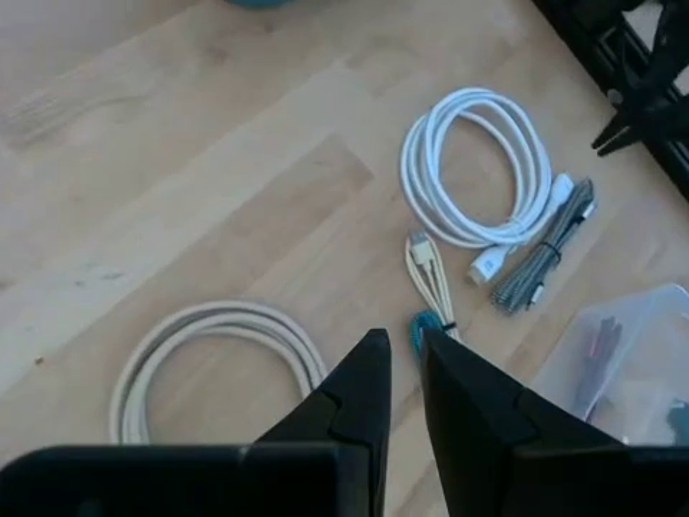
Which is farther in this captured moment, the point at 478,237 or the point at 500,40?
the point at 500,40

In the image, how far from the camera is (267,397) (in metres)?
0.315

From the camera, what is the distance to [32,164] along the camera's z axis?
29.9 cm

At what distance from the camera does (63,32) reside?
32.1cm

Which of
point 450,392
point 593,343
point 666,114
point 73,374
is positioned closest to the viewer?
point 450,392

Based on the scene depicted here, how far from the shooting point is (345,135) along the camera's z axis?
0.375 metres

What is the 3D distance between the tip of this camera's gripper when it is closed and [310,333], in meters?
0.231

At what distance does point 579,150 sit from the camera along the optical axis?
1.503 feet

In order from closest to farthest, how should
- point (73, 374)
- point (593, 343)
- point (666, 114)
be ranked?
point (666, 114) → point (73, 374) → point (593, 343)

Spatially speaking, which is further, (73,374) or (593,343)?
(593,343)

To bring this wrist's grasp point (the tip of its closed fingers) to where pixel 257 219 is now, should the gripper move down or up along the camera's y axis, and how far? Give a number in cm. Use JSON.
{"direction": "up", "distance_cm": 4.9}

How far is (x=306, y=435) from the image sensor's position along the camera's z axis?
0.197 feet

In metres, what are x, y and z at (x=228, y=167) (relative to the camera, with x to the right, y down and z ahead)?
(-0.083, -0.066, 0.339)

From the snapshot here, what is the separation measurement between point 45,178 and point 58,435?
0.158m

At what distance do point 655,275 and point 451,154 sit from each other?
25.4cm

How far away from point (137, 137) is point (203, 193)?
57 mm

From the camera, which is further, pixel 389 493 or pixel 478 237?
pixel 478 237

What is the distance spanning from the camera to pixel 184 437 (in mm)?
295

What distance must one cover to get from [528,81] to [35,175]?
1.401ft

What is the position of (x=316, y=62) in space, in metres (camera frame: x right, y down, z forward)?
(-0.022, -0.159, 0.379)

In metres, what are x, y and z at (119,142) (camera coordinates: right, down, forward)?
(-0.152, -0.078, 0.318)

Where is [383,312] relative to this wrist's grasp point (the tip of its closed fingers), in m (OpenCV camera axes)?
(0.017, 0.021, 0.247)

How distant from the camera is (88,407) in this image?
0.282 meters

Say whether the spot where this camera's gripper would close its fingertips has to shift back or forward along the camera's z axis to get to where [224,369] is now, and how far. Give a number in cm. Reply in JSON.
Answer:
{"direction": "forward", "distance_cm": 20.1}

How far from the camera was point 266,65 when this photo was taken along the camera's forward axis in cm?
36.5

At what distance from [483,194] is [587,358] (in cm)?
17.0

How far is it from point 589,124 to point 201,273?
0.410 metres
